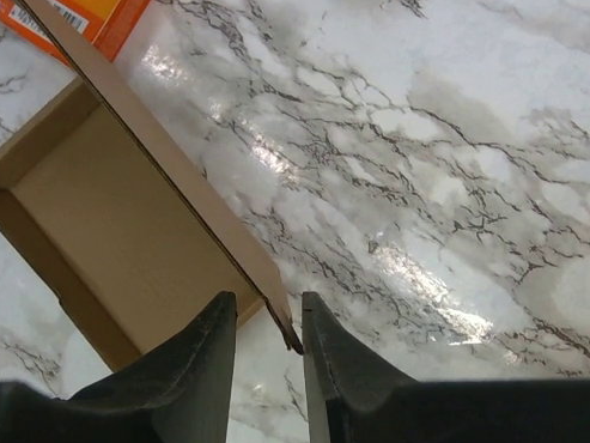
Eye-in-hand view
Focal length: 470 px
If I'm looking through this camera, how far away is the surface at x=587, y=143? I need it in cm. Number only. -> 23.3
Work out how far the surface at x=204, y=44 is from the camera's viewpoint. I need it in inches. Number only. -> 9.5
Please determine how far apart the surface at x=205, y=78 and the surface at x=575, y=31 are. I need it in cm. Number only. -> 18.5
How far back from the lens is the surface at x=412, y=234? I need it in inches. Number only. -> 9.2
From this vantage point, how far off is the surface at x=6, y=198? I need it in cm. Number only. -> 23.3
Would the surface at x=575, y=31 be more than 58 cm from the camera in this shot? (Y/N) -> N
